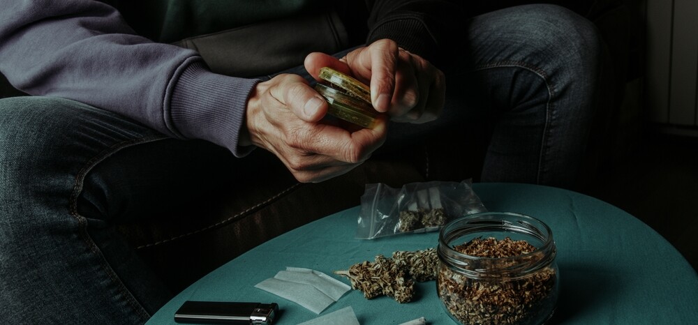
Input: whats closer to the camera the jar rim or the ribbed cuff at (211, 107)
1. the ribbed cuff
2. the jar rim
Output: 2
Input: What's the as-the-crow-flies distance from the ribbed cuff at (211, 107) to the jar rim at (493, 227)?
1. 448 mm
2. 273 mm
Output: 2
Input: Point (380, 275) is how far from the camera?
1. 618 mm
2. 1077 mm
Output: 1
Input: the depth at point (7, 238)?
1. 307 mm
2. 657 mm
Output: 2
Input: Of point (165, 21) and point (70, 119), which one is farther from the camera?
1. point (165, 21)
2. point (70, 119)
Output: 1
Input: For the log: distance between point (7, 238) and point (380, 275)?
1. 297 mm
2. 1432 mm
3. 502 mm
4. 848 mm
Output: 1
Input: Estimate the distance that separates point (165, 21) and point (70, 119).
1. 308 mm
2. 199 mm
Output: 2
